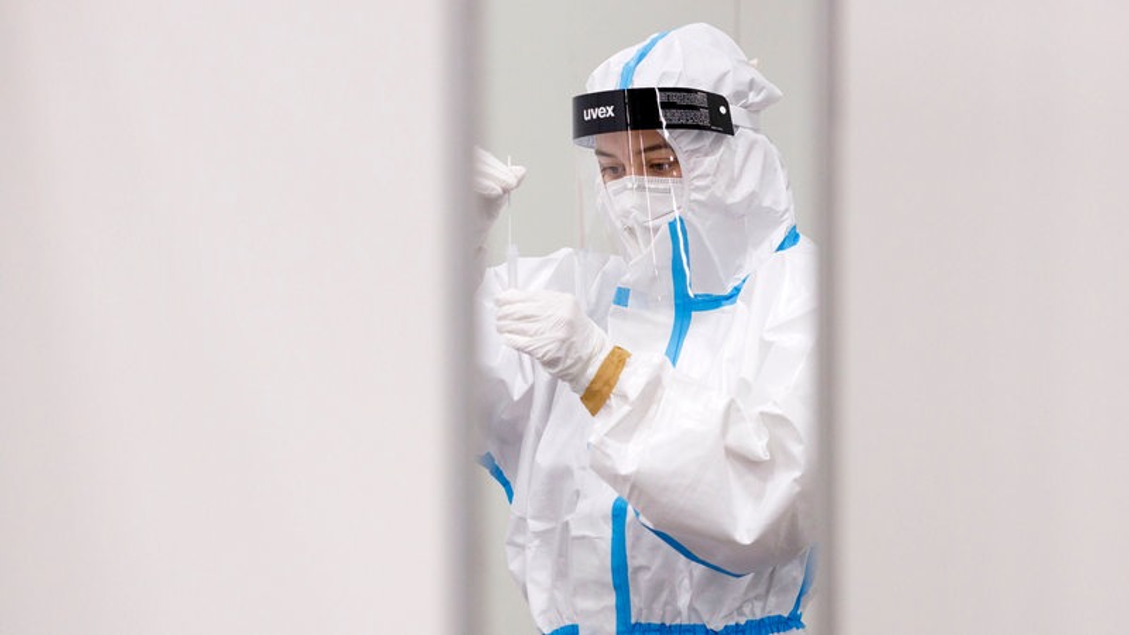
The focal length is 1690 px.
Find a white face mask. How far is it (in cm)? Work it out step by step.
Location: (641, 208)
Endpoints: (614, 227), (679, 178)
Span in pixels = √((679 - 614)² + (227 - 178)²) = 81 px
Actual span ≈ 10.7 cm
Distance from the camera = focal length × actual span / span in pixels = 1690 × 10.7 / 81 = 223.2 cm
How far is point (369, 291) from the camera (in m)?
1.387
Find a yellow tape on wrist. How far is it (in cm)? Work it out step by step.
Location: (604, 380)
Endpoints: (589, 412), (623, 349)
Span in pixels = √((623 - 589)² + (412 - 349)²) = 72 px
Actual span ≈ 8.8 cm
Distance from the camera = focal length × actual span / span in pixels = 1690 × 8.8 / 72 = 206.6 cm
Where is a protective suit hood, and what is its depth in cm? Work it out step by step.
Location: (714, 160)
Endpoints: (678, 30), (745, 278)
Span in pixels = √((745 - 678)² + (278 - 30)²) = 257 px
Actual span ≈ 34.2 cm
Distance from the camera = focal length × actual span / span in pixels = 1690 × 34.2 / 257 = 224.9 cm
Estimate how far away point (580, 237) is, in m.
2.240
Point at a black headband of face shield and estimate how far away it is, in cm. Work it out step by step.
Location: (648, 112)
Endpoints: (573, 115), (728, 109)
Span in pixels = √((728 - 573)² + (115 - 109)²) = 155 px
Actual span ≈ 19.8 cm
Distance from the camera = focal length × actual span / span in pixels = 1690 × 19.8 / 155 = 215.9 cm
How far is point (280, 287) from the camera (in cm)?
139.2
